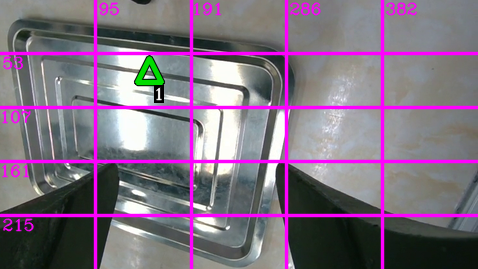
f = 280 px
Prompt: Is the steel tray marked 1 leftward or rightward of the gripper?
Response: Left

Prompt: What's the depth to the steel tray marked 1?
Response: 0.303 meters

